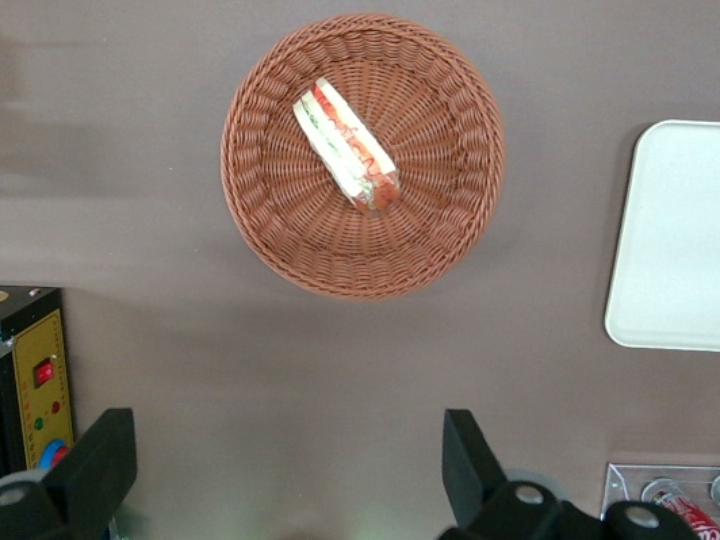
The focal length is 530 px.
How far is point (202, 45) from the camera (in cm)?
57.7
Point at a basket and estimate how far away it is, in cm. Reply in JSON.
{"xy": [439, 207], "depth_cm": 59.5}
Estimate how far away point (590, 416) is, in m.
0.661
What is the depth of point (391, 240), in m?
0.606
